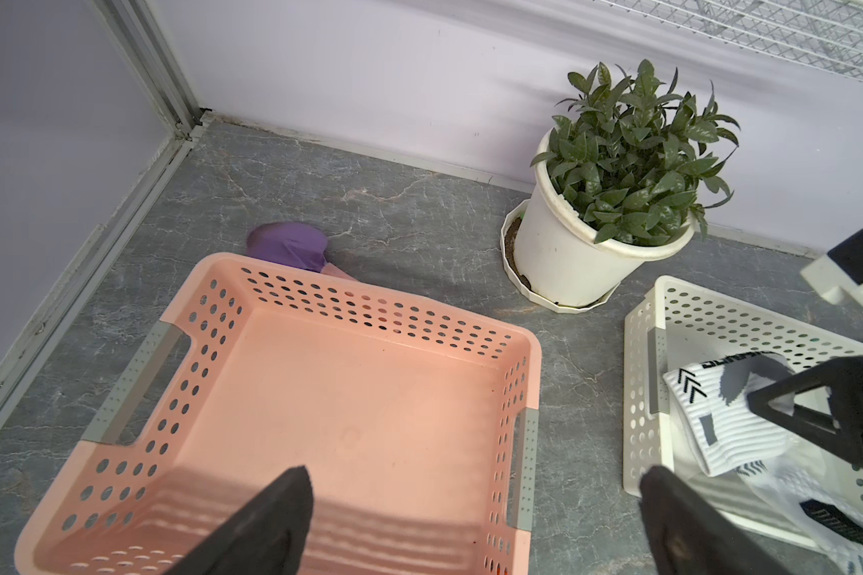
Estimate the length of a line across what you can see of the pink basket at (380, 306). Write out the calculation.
Physical span ≈ 30.5 cm
Edges: (91, 421), (536, 449)
Span in the image = √((536 − 91)² + (449 − 421)²) = 446 px
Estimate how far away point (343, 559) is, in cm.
27.5
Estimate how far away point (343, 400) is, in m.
0.328
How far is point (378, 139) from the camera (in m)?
0.496
